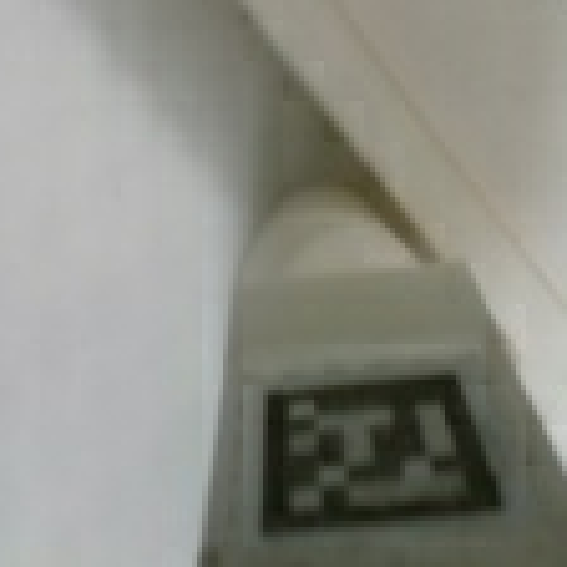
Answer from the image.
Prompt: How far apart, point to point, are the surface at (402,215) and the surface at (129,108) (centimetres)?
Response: about 4.7 centimetres

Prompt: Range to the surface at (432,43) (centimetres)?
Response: about 11.3 centimetres

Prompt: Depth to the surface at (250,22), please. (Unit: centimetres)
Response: about 13.5 centimetres

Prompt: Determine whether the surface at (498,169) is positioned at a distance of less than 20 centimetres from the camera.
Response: yes

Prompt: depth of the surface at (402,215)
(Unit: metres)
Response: about 0.120 metres

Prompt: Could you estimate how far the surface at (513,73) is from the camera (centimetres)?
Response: about 11.5 centimetres

